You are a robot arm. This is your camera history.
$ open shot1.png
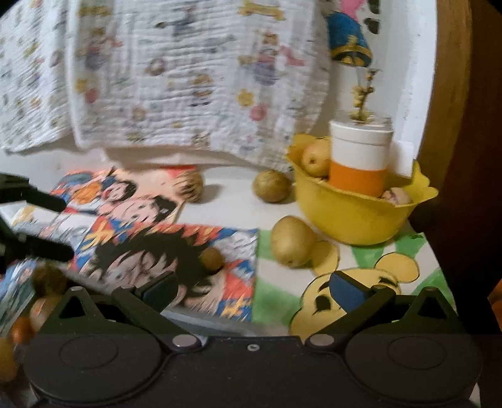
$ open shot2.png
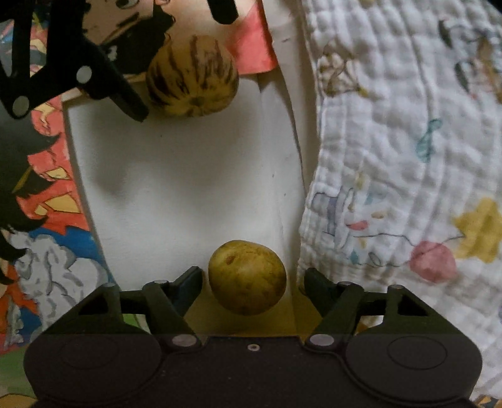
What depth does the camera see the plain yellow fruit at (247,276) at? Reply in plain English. Along the camera's viewing axis, the plain yellow fruit at (247,276) is 13.7 centimetres out.
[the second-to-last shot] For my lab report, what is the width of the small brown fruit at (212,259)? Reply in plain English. The small brown fruit at (212,259) is approximately 2.5 centimetres in width.
